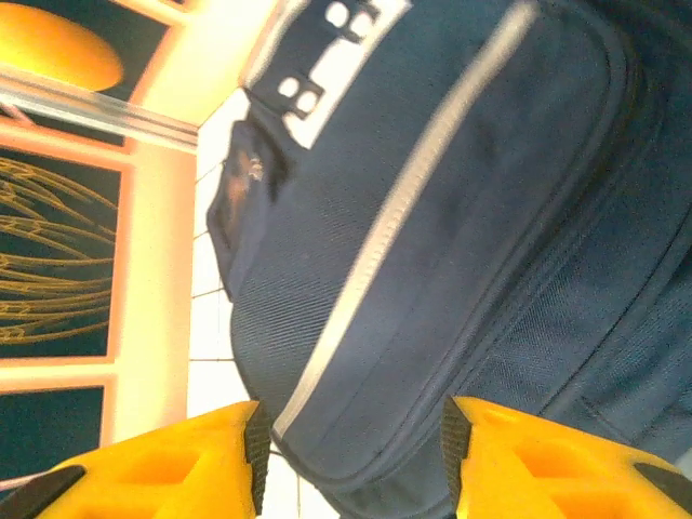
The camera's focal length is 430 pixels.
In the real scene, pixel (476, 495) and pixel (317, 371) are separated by one hundred forty-two millimetres, point to point.
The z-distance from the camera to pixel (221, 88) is six hundred seventy-two millimetres.
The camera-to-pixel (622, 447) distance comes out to sixty-seven millimetres.
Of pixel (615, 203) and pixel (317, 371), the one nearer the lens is pixel (615, 203).
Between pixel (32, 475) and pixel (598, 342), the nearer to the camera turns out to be pixel (598, 342).
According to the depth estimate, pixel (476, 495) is seventy-two millimetres from the camera.
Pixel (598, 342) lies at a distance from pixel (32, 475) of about seven hundred sixteen millimetres.
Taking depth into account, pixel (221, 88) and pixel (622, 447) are seven hundred twenty millimetres apart.
